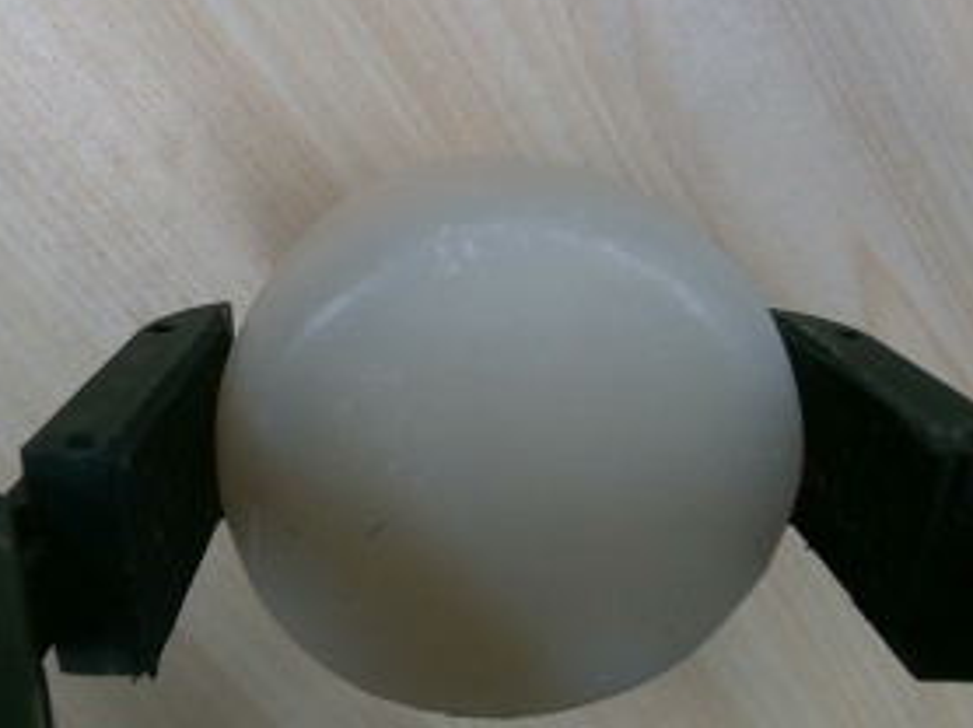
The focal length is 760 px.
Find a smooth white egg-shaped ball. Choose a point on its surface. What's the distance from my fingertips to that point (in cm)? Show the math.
Where the fingertips would meet: pixel (489, 351), depth ~ 11.2 cm
Smooth white egg-shaped ball: pixel (509, 414), depth ~ 7.6 cm
Ahead = object depth - fingertip depth = 7.6 - 11.2 = -3.6 cm
Right of the fingertips ~ -0.1 cm
Down from the fingertips ~ 0.4 cm
Straight-line distance = sqrt(ahead**2 + right**2 + down**2) = sqrt((-3.6)**2 + (-0.1)**2 + 0.4**2) = 3.6 cm
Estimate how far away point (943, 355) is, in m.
0.147
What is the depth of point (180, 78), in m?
0.125
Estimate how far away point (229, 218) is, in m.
0.131
